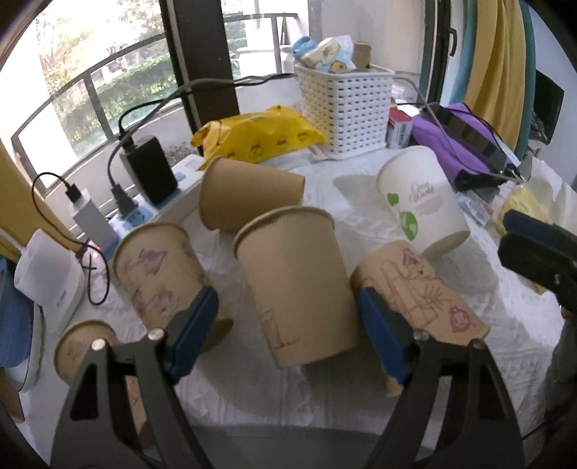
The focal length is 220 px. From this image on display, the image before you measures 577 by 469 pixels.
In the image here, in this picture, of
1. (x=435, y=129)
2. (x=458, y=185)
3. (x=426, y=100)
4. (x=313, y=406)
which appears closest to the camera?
(x=313, y=406)

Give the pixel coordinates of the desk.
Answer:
(487, 288)

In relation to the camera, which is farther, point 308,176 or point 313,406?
point 308,176

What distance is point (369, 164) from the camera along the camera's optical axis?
25.8 centimetres

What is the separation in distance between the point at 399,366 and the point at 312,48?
28.4 cm

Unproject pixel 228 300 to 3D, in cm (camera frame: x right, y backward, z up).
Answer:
(-4.6, -16.6, -5.3)

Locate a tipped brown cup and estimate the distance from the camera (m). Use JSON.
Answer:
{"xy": [295, 288], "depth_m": 0.110}

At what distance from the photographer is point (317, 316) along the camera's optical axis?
0.10 m

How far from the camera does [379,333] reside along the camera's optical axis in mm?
84

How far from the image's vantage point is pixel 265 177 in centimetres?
16.9

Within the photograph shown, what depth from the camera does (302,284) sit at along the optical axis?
11.1cm

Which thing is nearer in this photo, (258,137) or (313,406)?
(313,406)

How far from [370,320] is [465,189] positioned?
23.5 centimetres

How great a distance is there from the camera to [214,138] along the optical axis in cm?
21.0

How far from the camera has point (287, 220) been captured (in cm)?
12.6

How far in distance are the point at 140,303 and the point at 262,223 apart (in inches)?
3.66

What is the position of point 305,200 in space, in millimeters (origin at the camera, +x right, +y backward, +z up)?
(19, -227, 34)

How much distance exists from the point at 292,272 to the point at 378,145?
244 millimetres

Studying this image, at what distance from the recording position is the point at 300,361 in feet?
0.31
